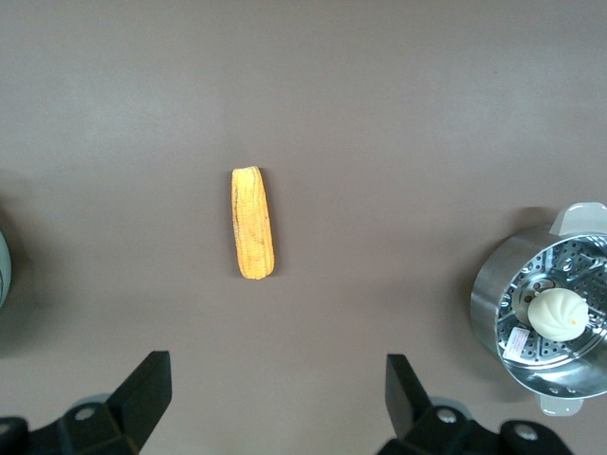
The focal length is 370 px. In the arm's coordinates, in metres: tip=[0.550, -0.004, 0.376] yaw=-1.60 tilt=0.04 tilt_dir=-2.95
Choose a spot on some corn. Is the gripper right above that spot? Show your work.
Corn: at (249, 204)
Where the gripper would land: (293, 229)
Error right in the picture: about -0.056 m
Error up in the picture: about 0.040 m
Picture right, in the arm's axes = (cos(yaw), sin(yaw)) = (cos(-1.60), sin(-1.60)) = (-0.029, -1.000)
Picture up, in the arm's axes = (-sin(yaw), cos(yaw)) = (1.000, -0.029)
Move = error right * picture right + error up * picture up = -0.056 * (-0.029, -1.000) + 0.040 * (1.000, -0.029) = (0.042, 0.055) m
Goal = tip + move = (0.550, -0.004) + (0.042, 0.055) = (0.592, 0.051) m
Distance to move = sqrt(0.042^2 + 0.055^2) = 0.069 m
Lined up (within 0.02 m)? 0.069 >= 0.02, so no
